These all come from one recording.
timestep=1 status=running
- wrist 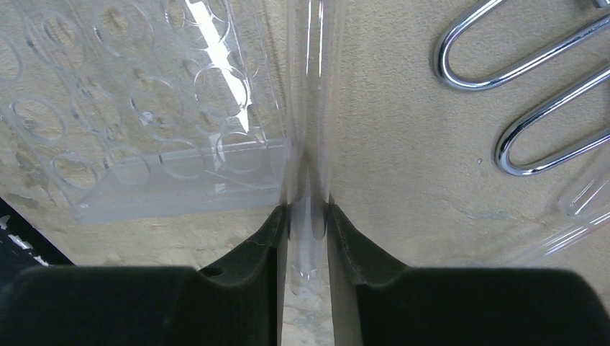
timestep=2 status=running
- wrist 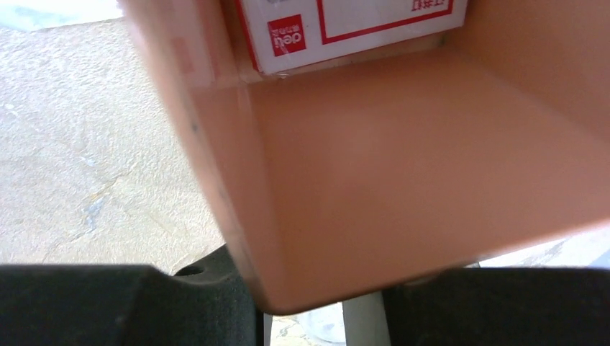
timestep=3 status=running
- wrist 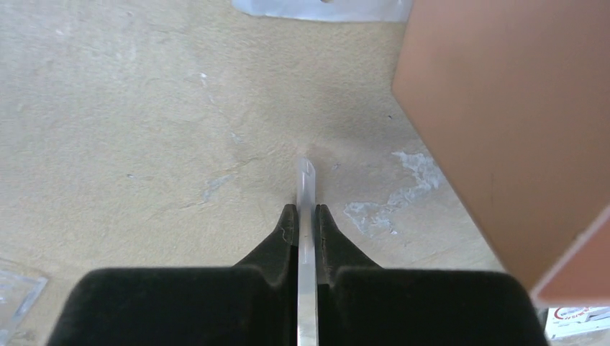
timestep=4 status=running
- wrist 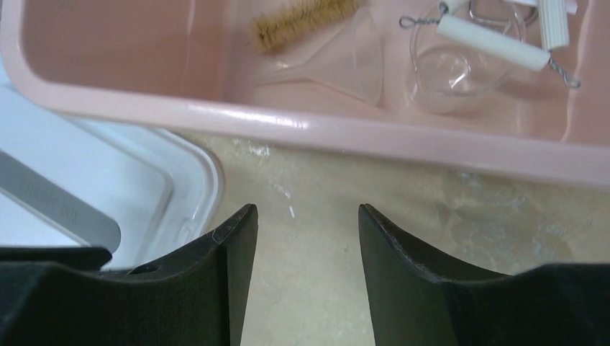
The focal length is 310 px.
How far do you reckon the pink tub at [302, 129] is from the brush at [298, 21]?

~6.7 inches

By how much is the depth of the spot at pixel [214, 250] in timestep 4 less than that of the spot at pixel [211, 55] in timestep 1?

0.8 inches

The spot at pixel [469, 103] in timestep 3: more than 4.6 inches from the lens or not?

no

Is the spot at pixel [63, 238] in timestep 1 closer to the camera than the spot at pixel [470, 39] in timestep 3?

no

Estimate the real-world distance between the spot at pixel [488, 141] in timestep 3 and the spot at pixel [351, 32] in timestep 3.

~2.5 inches

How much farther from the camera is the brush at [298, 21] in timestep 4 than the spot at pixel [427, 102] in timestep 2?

5.9 inches

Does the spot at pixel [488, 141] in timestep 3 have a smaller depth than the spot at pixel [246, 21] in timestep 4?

yes

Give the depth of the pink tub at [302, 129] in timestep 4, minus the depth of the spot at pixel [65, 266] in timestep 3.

-2.6 inches

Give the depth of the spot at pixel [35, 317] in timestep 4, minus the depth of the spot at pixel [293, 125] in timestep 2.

-2.3 inches

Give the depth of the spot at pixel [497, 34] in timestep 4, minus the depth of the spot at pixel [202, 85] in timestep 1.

1.4 inches

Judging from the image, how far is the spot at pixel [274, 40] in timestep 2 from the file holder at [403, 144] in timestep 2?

~1.8 inches

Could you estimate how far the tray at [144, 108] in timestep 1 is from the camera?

~4.8 inches

